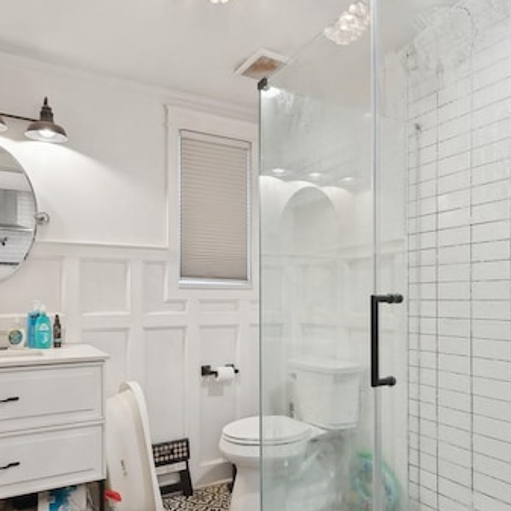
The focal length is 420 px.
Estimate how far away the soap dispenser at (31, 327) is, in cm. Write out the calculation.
Opposite edges: (34, 301), (30, 348)
Real size ≈ 23.6 cm
Size in pixels = √((34 - 30)² + (348 - 301)²) = 47 px
Depth = focal length · real size / size in pixels = 420 · 23.6 / 47 = 210.9 cm
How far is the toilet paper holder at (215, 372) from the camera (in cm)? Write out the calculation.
Opposite edges: (200, 371), (239, 370)
Real size ≈ 23.9 cm
Size in pixels = √((239 - 200)² + (371 - 370)²) = 39 px
Depth = focal length · real size / size in pixels = 420 · 23.9 / 39 = 257.4 cm
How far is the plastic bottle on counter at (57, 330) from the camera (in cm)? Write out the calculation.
Opposite edges: (57, 313), (57, 348)
Real size ≈ 17.9 cm
Size in pixels = 348 - 313 = 35 px
Depth = focal length · real size / size in pixels = 420 · 17.9 / 35 = 214.8 cm
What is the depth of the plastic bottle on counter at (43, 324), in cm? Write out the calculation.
Opposite edges: (43, 305), (44, 349)
Real size ≈ 21.7 cm
Size in pixels = √((44 - 43)² + (349 - 305)²) = 44 px
Depth = focal length · real size / size in pixels = 420 · 21.7 / 44 = 207.1 cm
